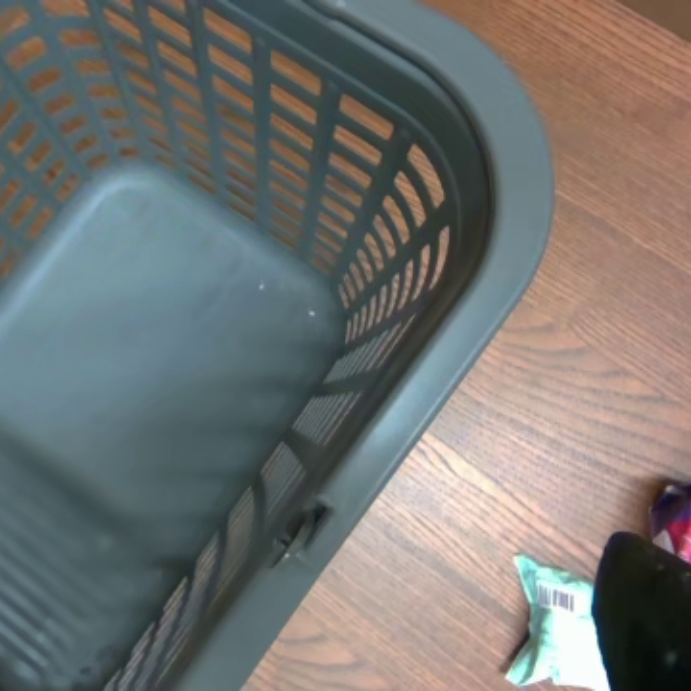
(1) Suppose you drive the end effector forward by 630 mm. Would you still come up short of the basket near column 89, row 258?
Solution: no
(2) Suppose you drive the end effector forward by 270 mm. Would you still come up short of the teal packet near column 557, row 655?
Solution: no
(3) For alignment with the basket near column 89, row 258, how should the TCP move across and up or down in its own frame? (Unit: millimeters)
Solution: left by 130 mm, down by 78 mm
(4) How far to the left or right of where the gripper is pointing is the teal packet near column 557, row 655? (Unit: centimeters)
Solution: right by 20.4 cm
